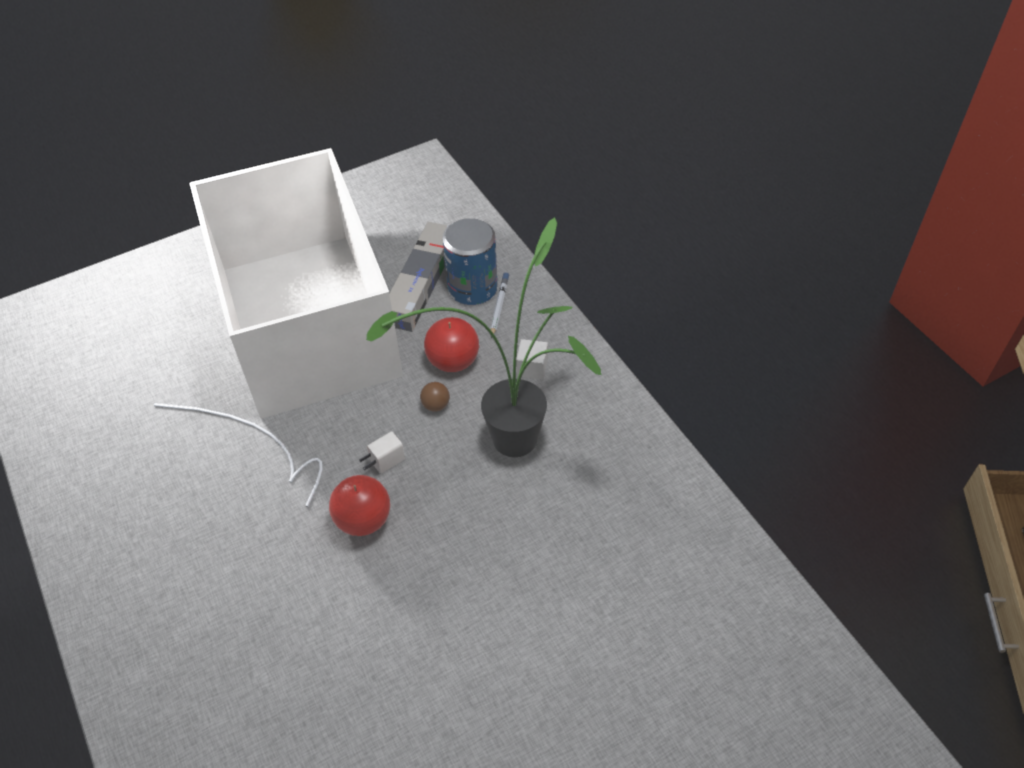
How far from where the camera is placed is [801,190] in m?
2.664

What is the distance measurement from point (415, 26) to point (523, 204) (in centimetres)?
91.7

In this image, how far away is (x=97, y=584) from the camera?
1188 mm

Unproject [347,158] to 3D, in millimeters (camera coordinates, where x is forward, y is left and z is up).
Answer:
(2785, 461, 632)

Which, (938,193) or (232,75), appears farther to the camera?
(232,75)

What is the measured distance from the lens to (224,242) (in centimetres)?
146.7

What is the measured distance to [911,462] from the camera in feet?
6.966

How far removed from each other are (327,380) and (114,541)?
330 millimetres

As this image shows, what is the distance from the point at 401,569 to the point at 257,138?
1.988 m

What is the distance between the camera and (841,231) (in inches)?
100.93

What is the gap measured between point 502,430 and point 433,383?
0.144 m

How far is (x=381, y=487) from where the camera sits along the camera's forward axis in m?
1.200

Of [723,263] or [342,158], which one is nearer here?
[723,263]

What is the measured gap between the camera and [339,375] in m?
1.326

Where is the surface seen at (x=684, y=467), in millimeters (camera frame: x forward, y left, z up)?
(1273, -221, -107)

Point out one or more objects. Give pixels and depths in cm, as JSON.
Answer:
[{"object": "pencil", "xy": [499, 302], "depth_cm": 144.5}]

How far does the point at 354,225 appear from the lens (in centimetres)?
135.9

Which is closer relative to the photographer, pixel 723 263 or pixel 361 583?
pixel 361 583
